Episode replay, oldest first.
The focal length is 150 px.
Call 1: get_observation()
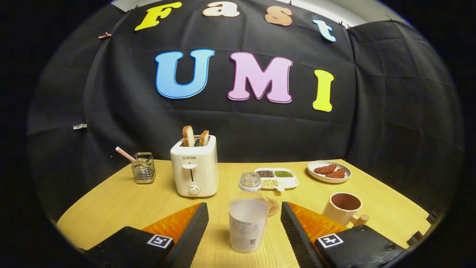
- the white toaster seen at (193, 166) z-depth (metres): 0.339
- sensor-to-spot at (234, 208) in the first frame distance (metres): 0.168
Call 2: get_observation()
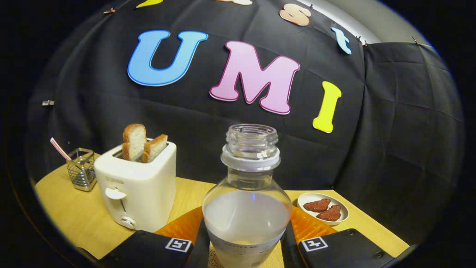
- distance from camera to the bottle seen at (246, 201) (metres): 0.082
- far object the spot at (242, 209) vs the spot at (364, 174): spot at (364, 174)
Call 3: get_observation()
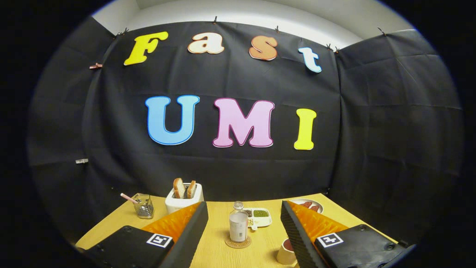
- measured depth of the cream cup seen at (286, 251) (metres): 0.238
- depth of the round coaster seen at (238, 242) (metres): 0.373
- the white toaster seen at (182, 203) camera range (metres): 0.411
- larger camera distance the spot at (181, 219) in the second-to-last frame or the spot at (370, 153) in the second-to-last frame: spot at (370, 153) in the second-to-last frame
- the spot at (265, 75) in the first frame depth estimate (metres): 0.716
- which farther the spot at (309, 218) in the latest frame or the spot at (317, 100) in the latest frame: spot at (317, 100) in the latest frame
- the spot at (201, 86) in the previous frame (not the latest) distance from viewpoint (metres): 0.504
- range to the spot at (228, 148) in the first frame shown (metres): 0.738
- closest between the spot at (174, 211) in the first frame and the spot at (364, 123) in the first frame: spot at (174, 211) in the first frame
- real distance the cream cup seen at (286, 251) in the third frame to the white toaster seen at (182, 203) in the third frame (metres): 0.345
